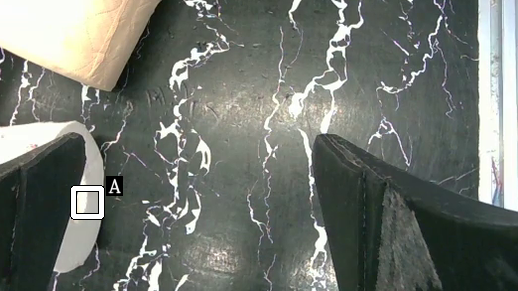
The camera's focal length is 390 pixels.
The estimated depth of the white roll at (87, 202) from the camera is 31.8 centimeters.
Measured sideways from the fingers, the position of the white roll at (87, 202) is 9.8 centimeters to the left.
